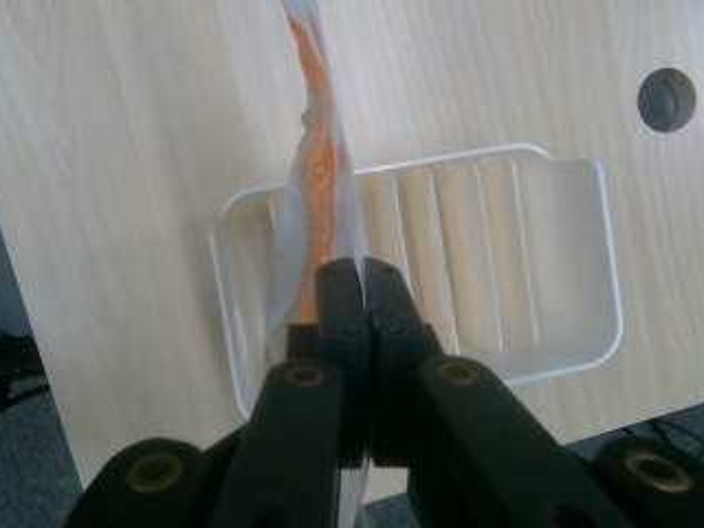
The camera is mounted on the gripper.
Quick check: how far is the tray at pixel (x=548, y=221) from the spot at pixel (x=575, y=432), in centimetres? Digits only.
18.4
I'd like to know the distance between the spot at pixel (x=694, y=23) and the spot at pixel (x=584, y=284). Use centimetres. Digits only.
24.5
Let me know the depth of the spot at pixel (x=201, y=243). Use centimetres. Digits only.
34.3
How big is the depth gap between the spot at pixel (x=694, y=23) and the tray at pixel (x=548, y=221), in centimetres? Digits only.
5.9
I'd like to know which is nearer the camera: the spot at pixel (x=584, y=284) or the spot at pixel (x=575, y=432).
spot at pixel (x=584, y=284)
Need the closer of the spot at pixel (x=144, y=62) and the spot at pixel (x=419, y=383) to the camera.
spot at pixel (x=419, y=383)
